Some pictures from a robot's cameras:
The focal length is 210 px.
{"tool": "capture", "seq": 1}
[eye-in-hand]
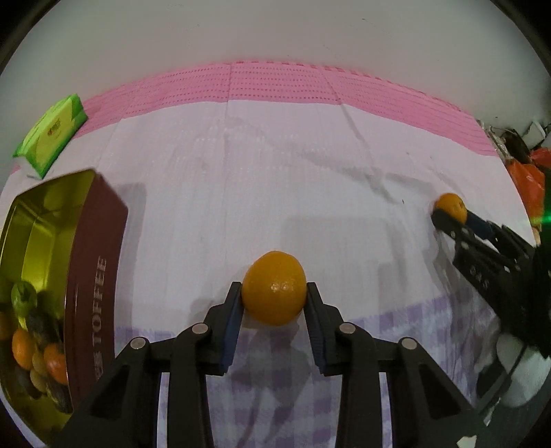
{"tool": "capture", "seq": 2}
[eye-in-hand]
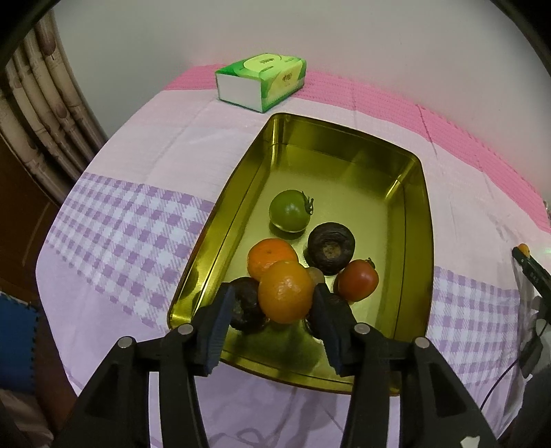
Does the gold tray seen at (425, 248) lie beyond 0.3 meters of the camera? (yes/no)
No.
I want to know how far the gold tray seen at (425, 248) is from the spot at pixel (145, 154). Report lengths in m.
0.351 meters.
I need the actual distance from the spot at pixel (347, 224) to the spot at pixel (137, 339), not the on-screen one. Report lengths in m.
0.230 meters.
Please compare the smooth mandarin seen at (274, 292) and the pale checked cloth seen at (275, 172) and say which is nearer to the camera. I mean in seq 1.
The smooth mandarin.
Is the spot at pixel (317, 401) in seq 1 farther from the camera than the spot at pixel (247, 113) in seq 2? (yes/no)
No.
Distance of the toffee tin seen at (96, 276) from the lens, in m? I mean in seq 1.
0.102 meters.
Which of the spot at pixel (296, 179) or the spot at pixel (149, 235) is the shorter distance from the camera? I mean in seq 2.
The spot at pixel (149, 235).
